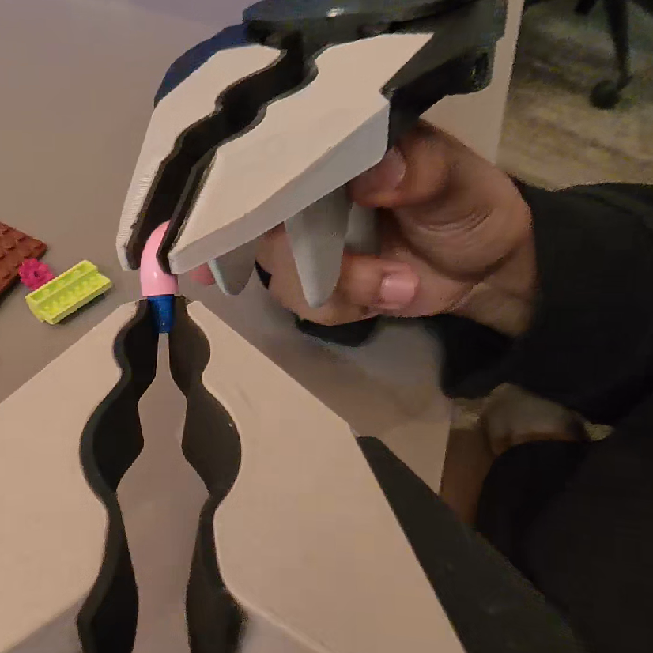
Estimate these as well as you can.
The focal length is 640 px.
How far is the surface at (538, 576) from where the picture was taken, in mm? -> 253
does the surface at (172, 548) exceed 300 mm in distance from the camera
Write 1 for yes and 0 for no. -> 0
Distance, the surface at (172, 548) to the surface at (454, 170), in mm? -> 161
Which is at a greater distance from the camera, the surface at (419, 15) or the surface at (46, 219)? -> surface at (46, 219)
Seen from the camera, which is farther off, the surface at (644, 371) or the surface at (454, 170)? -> surface at (644, 371)
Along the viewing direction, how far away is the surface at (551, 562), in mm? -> 255
